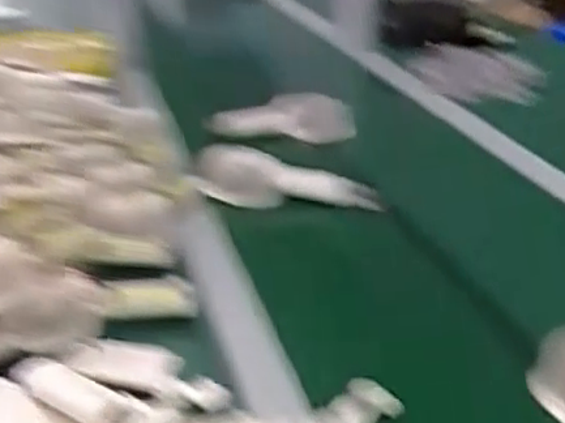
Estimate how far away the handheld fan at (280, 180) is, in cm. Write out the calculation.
Opposite edges: (193, 168), (382, 206)
True span ≈ 22.7 cm
Span in the image = √((382 − 193)² + (206 − 168)²) = 193 px
Focal length ≈ 860 px
Depth = focal length × true span ÷ span in the image = 860 × 22.7 ÷ 193 = 101.2 cm
